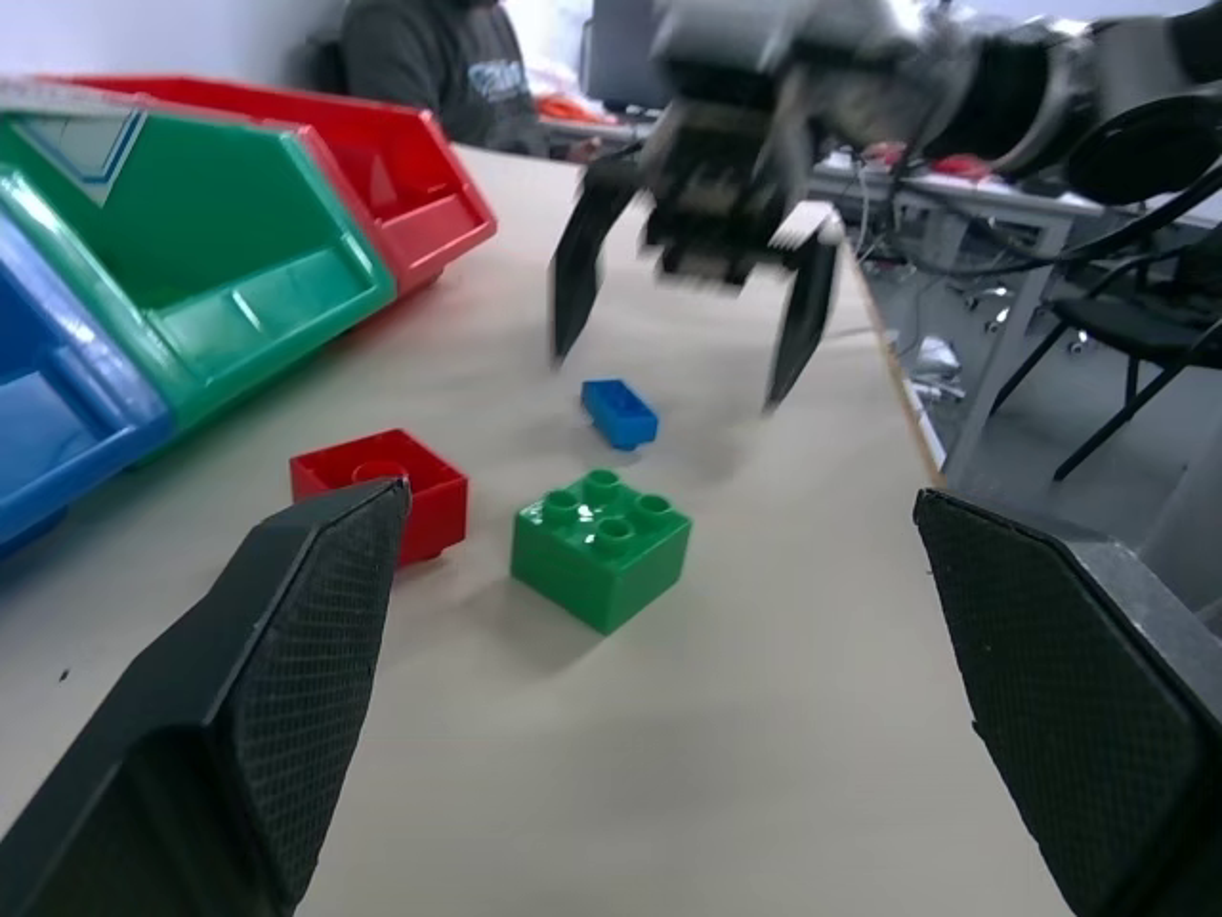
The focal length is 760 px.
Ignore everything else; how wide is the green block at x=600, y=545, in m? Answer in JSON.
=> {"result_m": 0.041}
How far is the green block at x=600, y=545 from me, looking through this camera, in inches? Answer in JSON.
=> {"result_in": 7.0}
